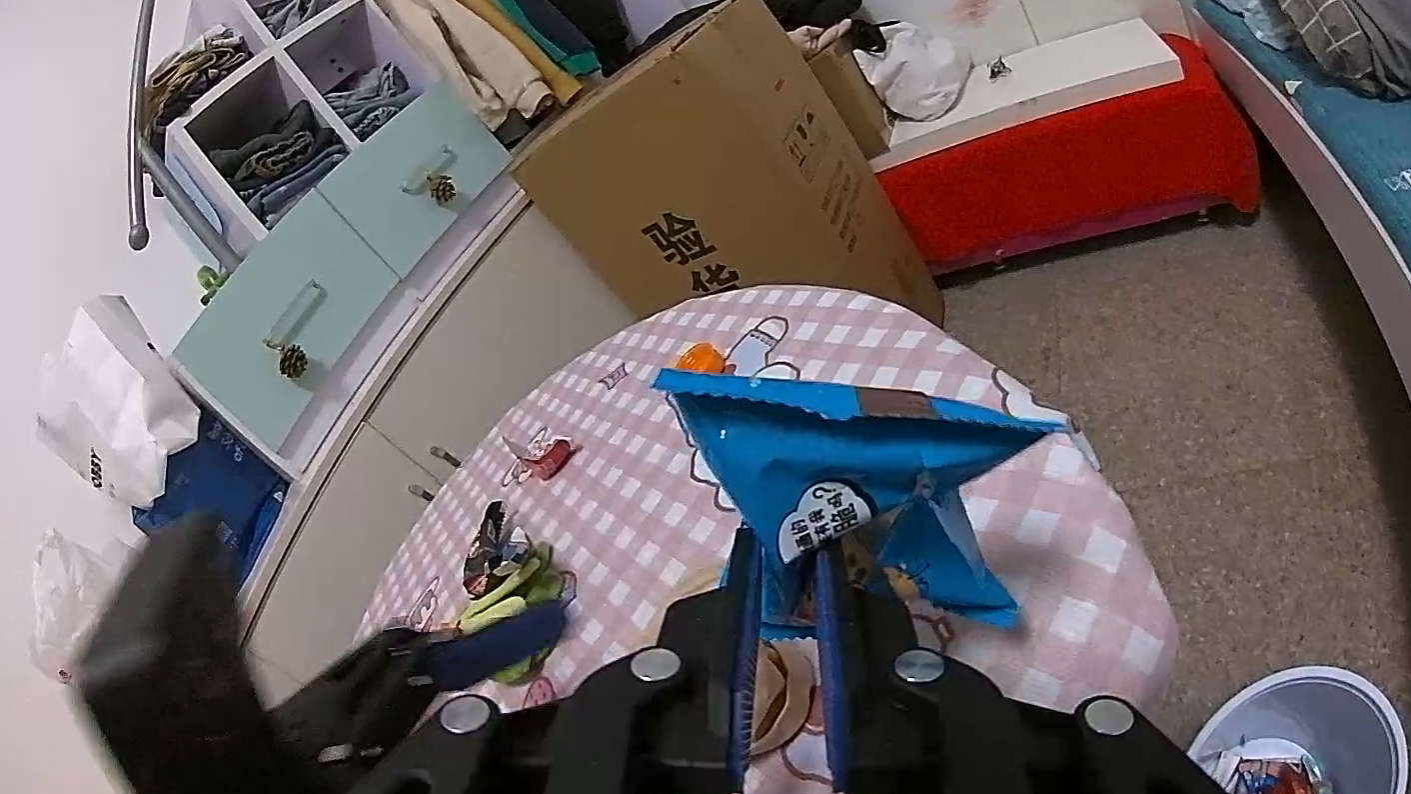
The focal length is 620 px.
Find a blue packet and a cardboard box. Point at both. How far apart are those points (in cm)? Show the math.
Blue packet: pixel (813, 464), depth ≈ 11.1 cm
Cardboard box: pixel (708, 170), depth ≈ 89.3 cm
Offset across the image ≈ 37.2 cm
Depth offset = 89.3 − 11.1 = 78.2 cm
Distance = √(offset across the image² + depth offset²) = √(37.2² + 78.2²) = 86.6 cm
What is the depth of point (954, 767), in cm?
5.9
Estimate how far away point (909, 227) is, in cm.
128.0
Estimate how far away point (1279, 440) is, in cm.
74.8
